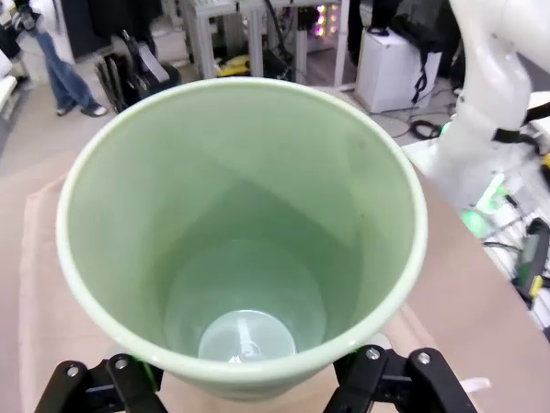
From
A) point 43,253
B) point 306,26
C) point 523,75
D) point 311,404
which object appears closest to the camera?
point 311,404

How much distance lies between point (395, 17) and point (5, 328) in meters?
2.217

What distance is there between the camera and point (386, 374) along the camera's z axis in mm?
92

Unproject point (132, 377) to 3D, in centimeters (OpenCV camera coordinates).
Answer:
(-4.3, 5.2, 8.6)

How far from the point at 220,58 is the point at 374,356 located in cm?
235.9

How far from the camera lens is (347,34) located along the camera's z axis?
188.0 centimetres

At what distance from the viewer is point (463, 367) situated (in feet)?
0.757

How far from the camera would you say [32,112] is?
89.04 inches

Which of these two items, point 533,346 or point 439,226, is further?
point 439,226

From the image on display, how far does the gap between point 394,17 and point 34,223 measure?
6.958ft

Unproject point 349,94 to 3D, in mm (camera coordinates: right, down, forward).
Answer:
(522, -782, 2199)

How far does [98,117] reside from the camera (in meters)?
2.088

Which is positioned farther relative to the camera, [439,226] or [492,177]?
[492,177]

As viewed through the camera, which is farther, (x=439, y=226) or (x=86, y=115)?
(x=86, y=115)

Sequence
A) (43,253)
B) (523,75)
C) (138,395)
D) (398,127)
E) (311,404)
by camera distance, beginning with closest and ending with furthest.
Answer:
(138,395) → (311,404) → (43,253) → (523,75) → (398,127)

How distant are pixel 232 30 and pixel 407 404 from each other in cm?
233.9

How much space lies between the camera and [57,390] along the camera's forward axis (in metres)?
0.074

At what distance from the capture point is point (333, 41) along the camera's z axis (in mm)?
2683

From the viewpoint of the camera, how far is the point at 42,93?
2484 mm

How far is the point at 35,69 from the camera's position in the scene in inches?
101.15

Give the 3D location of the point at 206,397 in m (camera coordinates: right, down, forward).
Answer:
(-0.052, 0.146, 0.223)

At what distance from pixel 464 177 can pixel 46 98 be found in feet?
10.411

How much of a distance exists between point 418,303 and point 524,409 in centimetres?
15.3
